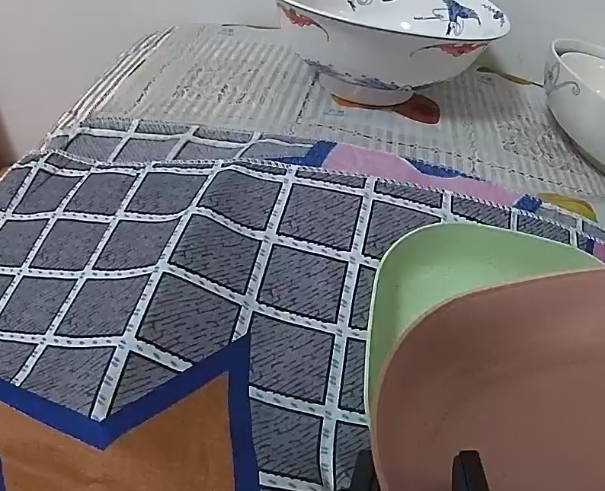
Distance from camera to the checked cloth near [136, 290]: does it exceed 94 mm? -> Yes
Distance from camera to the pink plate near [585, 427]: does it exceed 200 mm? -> No
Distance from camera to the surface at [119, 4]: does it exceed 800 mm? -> No
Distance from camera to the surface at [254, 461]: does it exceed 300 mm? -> No
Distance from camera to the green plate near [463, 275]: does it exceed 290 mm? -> No
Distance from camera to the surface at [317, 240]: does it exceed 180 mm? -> Yes
